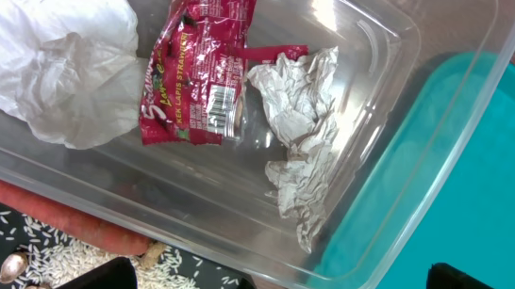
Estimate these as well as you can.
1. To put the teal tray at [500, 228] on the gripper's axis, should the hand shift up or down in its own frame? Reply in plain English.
In the end effector's frame, the vertical direction toward the teal tray at [500, 228] is down.
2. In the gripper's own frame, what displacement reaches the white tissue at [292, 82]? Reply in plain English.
Measured from the fingertips in the end effector's frame, the white tissue at [292, 82] lies 0.8 centimetres right, 3.2 centimetres up and 14.2 centimetres forward.
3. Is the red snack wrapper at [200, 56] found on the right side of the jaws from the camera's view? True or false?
False.
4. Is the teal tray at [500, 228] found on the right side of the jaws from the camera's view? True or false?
True.
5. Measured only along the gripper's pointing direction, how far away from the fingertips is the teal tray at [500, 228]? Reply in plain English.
The forward distance from the fingertips along the gripper's pointing direction to the teal tray at [500, 228] is 16.0 centimetres.
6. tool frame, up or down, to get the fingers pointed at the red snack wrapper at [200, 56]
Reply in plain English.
To aim directly at the red snack wrapper at [200, 56], the end effector must shift, in its own frame, up.
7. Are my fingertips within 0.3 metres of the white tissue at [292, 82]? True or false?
True.
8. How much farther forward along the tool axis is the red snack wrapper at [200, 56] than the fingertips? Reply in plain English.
The approach depth from the fingertips to the red snack wrapper at [200, 56] is about 13.8 centimetres.
